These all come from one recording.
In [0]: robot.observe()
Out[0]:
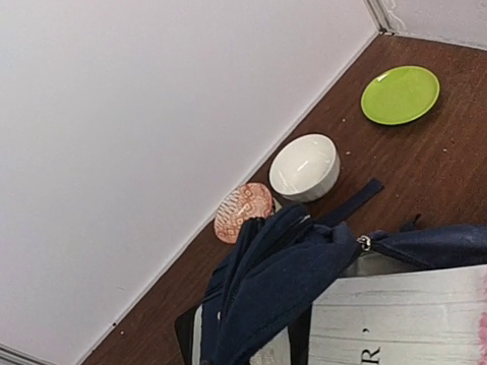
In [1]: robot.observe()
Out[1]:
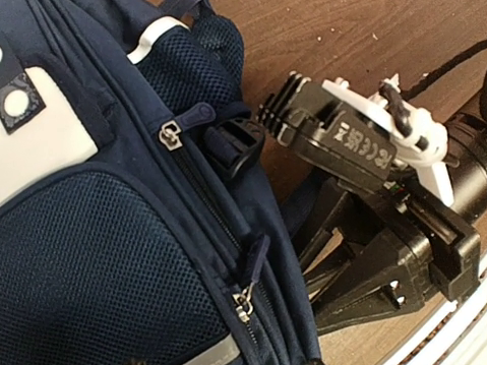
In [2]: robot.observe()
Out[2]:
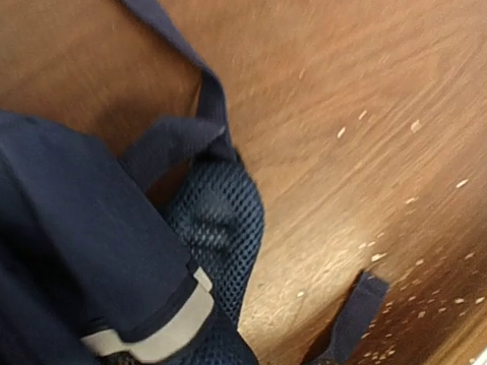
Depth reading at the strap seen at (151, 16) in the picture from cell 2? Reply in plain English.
The strap seen at (151, 16) in the picture from cell 2 appears at a camera distance of 19.2 cm.
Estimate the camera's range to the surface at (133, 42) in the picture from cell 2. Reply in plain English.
Seen from the camera, the surface at (133, 42) in the picture from cell 2 lies at a depth of 19.0 cm.
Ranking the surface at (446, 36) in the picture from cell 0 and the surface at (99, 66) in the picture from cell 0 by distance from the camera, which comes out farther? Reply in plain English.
Out of the surface at (446, 36) in the picture from cell 0 and the surface at (99, 66) in the picture from cell 0, the one further from the camera is the surface at (446, 36) in the picture from cell 0.
